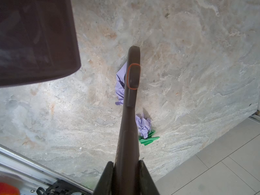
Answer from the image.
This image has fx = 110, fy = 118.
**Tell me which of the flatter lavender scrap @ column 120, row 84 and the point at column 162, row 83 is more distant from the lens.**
point at column 162, row 83

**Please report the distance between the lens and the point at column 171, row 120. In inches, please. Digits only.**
14.1

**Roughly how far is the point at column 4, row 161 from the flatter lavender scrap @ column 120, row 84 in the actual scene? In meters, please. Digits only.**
0.317

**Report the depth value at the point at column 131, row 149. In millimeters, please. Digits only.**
89

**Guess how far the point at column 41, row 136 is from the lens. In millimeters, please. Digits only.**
236

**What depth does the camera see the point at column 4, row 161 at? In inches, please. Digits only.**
8.8

